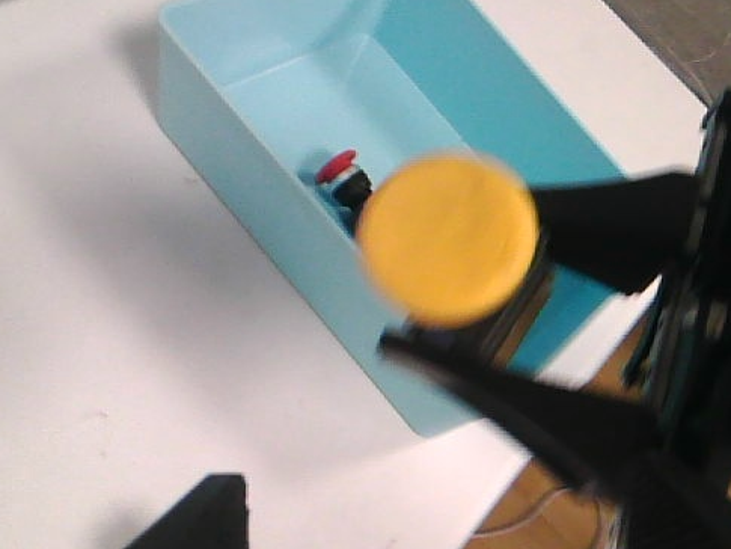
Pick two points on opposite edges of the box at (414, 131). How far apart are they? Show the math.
Real size ≈ 25.3 cm
Edge pixels: (269, 254), (512, 49)
Size in the image = √((512 − 269)² + (254 − 49)²) = 318 px
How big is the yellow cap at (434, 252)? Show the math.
Real size ≈ 4.0 cm
Edge pixels: (390, 297), (513, 174)
Size in the image = √((513 − 390)² + (297 − 174)²) = 174 px
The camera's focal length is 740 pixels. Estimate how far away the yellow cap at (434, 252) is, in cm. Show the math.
Distance = focal length × real size / size in the image = 740 × 4.0 / 174 = 17.0 cm
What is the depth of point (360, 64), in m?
0.658
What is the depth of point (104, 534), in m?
0.428
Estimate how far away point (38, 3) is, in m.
0.540
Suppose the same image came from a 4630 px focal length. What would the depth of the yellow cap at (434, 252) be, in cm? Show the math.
Distance = focal length × real size / size in the image = 4630 × 4.0 / 174 = 106.4 cm
